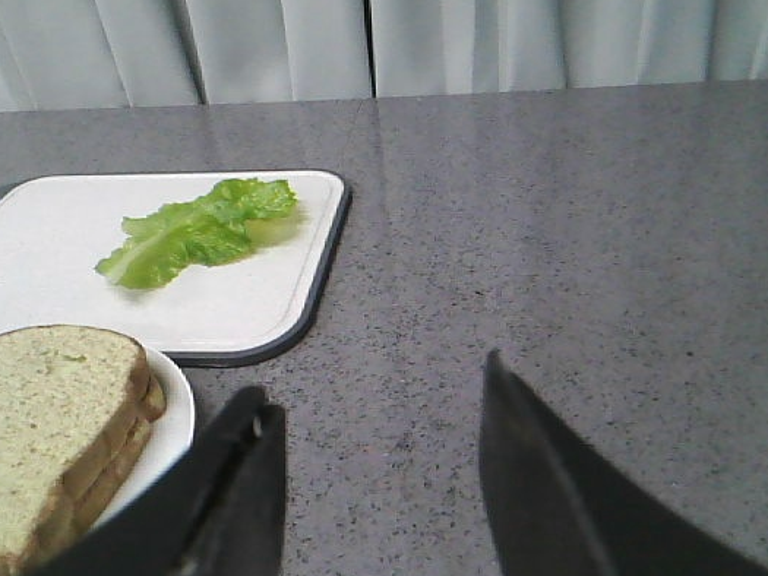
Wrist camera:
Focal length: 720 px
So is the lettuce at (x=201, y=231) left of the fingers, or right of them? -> Left.
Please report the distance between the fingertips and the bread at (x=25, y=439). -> About 279 mm.
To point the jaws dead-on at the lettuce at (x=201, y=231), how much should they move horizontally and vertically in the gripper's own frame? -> 125 mm left, 110 mm down.
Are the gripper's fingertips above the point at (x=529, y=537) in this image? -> Yes.
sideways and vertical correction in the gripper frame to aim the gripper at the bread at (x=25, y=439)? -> 161 mm left, 135 mm down.
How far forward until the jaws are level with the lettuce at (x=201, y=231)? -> About 393 mm.
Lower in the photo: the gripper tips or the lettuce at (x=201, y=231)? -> The gripper tips.
